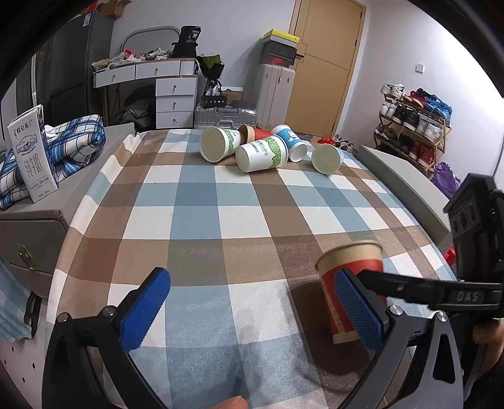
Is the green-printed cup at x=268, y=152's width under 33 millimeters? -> No
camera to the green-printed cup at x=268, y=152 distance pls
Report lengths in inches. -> 13.2 inches
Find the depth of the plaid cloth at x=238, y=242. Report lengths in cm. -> 22.9 centimeters
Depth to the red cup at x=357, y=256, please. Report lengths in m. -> 0.144 meters
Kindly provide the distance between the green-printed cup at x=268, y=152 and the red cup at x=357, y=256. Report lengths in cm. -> 24.8 centimeters
